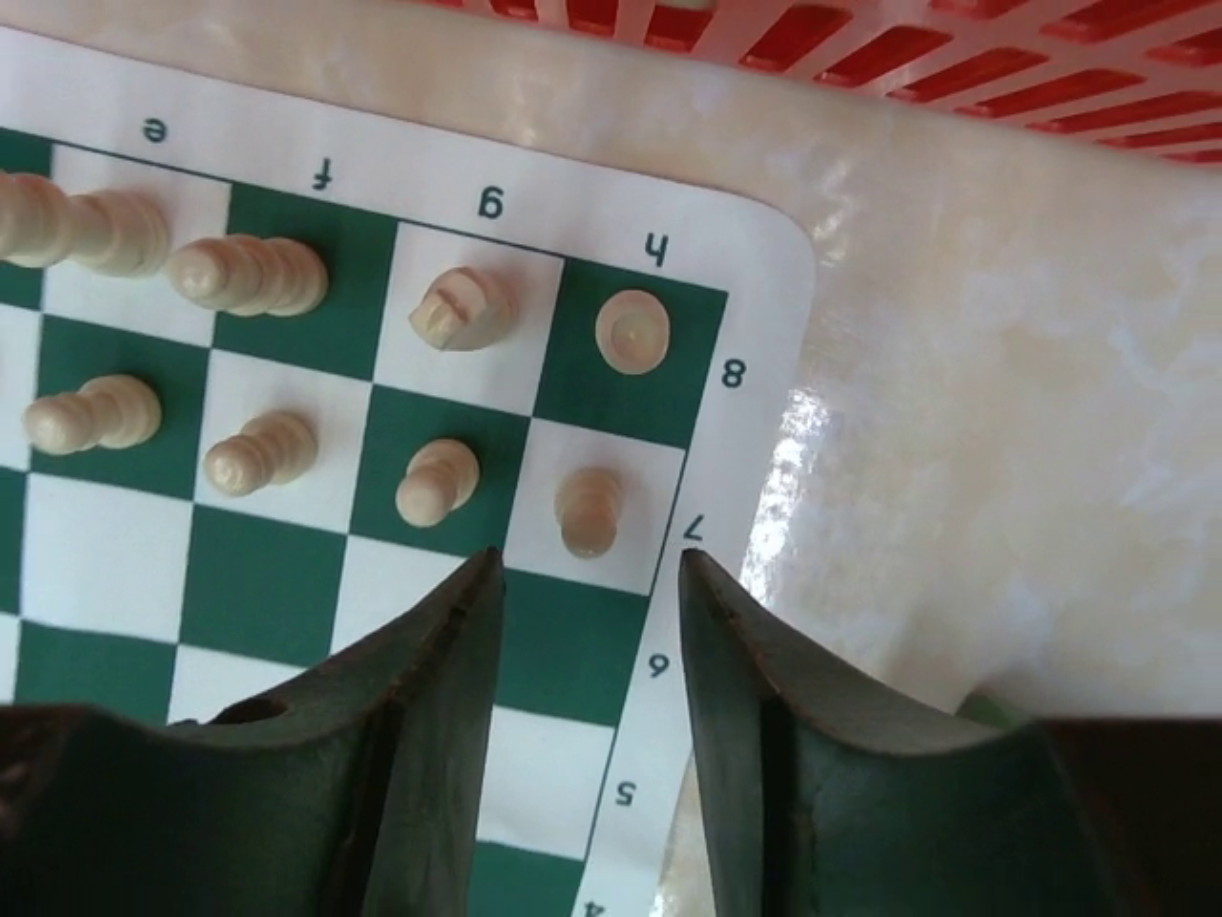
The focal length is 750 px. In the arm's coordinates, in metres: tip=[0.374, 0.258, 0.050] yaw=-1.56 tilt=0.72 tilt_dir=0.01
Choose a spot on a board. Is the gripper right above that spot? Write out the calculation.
Board: pixel (163, 600)
Where the gripper would land: (592, 552)
Offset right in the image ≈ -0.104 m
Offset up in the image ≈ -0.019 m
Image right, in the arm's axes = (cos(yaw), sin(yaw)) = (cos(-1.56), sin(-1.56)) = (0.011, -1.000)
Image up, in the arm's axes = (-sin(yaw), cos(yaw)) = (1.000, 0.011)
Move = offset right · image right + offset up · image up = -0.104 · (0.011, -1.000) + (-0.019) · (1.000, 0.011) = (-0.020, 0.104) m
Target = tip + move = (0.374, 0.258) + (-0.020, 0.104) = (0.354, 0.362) m
Distance to move = √((-0.020)² + 0.104²) = 0.106 m
Lined up (within 0.02 m)? 0.106 ≥ 0.02, so no
